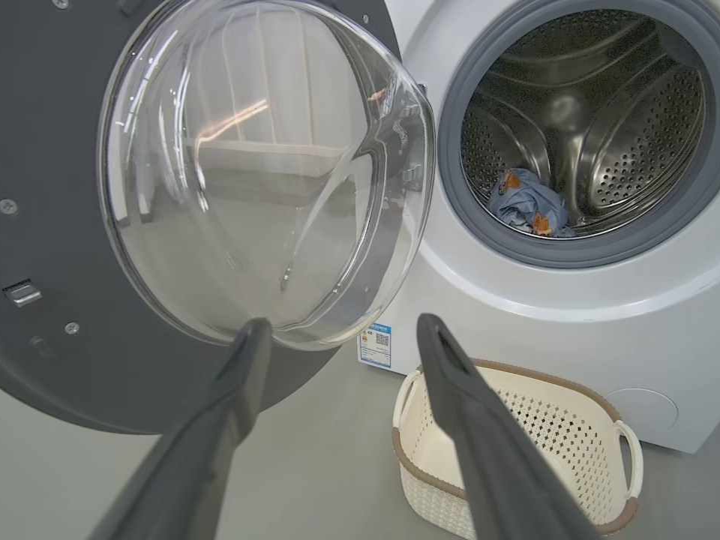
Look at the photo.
(1) what is distance of the steel drum @ (x=588, y=135) to the camera
Answer in centimetres. Use a full sentence.
Solution: Measured from the camera, the steel drum @ (x=588, y=135) is 66.1 cm away.
(2) I'd like to know the distance between the steel drum @ (x=588, y=135) and the spot at pixel (x=447, y=36). Answer in centimetres. Use a full sentence.
Solution: The steel drum @ (x=588, y=135) and the spot at pixel (x=447, y=36) sit about 40.9 cm from each other.
(3) Quick one: depth of the spot at pixel (x=548, y=82), in centimetres? Use a full sentence.
Solution: The camera sees the spot at pixel (x=548, y=82) at a depth of 65.0 cm.
(4) How far off is the spot at pixel (x=447, y=36) from whoever took this picture, in centimetres? Use a full sentence.
Solution: The z-distance from the camera to the spot at pixel (x=447, y=36) is 40.9 cm.
(5) What's the z-distance of the spot at pixel (x=649, y=478) from the camera, in centimetres? Use a full sentence.
Solution: The depth of the spot at pixel (x=649, y=478) is 52.8 cm.
(6) between the spot at pixel (x=247, y=181) and the spot at pixel (x=598, y=288) which is further from camera
Use a full sentence.
Solution: Between the spot at pixel (x=247, y=181) and the spot at pixel (x=598, y=288), the one lying at greater depth is the spot at pixel (x=598, y=288).
(7) Depth check: is the spot at pixel (x=700, y=296) in front of the spot at pixel (x=343, y=109) from the camera's point of view? (Y/N)
Solution: N
(8) Kindly provide the distance between the spot at pixel (x=598, y=288) and the spot at pixel (x=700, y=296). Answer in centimetres. Use a full sentence.
Solution: The distance from the spot at pixel (x=598, y=288) to the spot at pixel (x=700, y=296) is 10.8 cm.
